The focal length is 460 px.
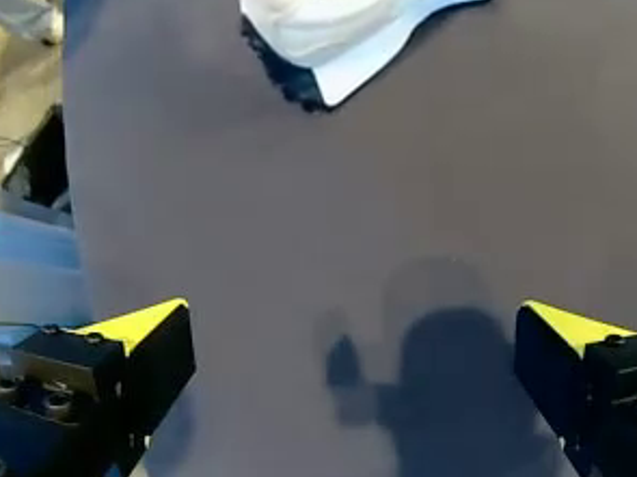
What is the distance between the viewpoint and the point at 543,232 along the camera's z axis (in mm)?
277

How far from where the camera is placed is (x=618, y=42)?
0.886ft

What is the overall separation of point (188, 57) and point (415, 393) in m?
0.32

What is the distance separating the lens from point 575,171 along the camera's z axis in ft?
0.90

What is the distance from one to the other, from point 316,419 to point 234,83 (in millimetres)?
265

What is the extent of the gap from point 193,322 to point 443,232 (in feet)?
0.64

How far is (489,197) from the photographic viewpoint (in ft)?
0.95

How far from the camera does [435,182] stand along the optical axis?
11.79 inches

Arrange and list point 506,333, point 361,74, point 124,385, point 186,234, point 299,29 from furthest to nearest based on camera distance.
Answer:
point 186,234 → point 361,74 → point 506,333 → point 299,29 → point 124,385

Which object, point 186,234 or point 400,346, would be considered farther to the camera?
point 186,234

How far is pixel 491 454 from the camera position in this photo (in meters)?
0.27

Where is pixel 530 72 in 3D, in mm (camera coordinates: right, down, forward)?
(154, -116, 288)

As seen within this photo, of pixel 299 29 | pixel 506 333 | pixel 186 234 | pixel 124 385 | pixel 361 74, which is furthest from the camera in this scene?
pixel 186 234

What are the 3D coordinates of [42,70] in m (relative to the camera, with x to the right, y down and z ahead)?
(-1.128, -0.604, 1.487)

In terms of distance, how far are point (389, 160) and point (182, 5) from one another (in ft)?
0.83

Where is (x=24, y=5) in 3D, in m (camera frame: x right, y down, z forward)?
(-1.161, -0.809, 1.306)

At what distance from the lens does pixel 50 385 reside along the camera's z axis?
0.07m

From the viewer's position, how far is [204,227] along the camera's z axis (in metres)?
0.34

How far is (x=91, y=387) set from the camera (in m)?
0.07

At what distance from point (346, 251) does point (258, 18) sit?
162 mm

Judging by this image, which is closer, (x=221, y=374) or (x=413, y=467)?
(x=413, y=467)

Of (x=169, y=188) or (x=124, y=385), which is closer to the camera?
(x=124, y=385)

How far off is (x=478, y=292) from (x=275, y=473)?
19.6cm
